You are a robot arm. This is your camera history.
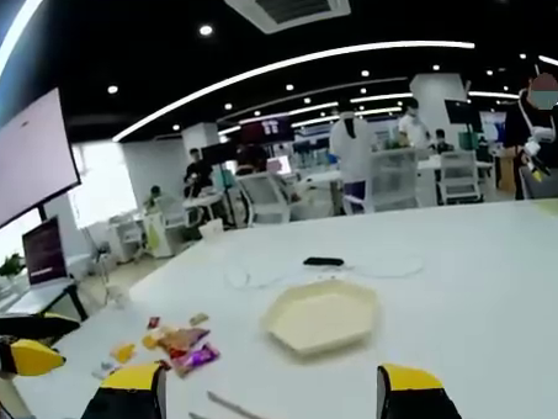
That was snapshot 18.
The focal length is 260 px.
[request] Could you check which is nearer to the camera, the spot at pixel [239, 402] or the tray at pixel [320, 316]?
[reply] spot at pixel [239, 402]
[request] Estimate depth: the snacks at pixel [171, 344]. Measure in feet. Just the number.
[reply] 1.4
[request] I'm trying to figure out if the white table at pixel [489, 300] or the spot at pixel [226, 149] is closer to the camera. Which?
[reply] white table at pixel [489, 300]
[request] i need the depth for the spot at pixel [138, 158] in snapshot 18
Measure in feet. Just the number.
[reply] 17.9
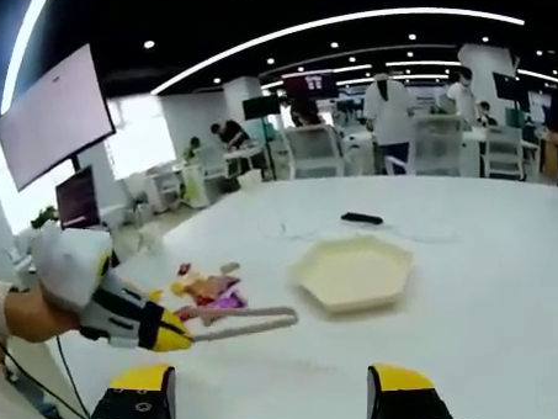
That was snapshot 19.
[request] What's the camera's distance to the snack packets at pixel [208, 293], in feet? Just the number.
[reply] 1.5
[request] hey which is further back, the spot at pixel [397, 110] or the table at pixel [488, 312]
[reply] spot at pixel [397, 110]
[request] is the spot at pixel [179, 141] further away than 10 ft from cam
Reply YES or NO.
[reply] YES
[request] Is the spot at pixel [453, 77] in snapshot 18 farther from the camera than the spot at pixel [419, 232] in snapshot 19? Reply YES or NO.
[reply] YES
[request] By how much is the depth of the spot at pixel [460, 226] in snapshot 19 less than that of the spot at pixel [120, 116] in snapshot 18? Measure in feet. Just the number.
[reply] 11.9
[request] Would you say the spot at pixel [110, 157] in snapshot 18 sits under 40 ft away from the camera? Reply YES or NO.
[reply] YES
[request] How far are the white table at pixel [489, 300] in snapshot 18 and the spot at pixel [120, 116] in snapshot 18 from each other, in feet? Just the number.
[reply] 18.1
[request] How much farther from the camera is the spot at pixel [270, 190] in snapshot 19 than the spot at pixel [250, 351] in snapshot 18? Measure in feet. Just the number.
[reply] 2.6
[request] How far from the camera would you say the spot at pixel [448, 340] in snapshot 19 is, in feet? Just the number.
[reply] 0.8
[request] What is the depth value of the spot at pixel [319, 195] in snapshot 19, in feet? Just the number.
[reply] 3.2
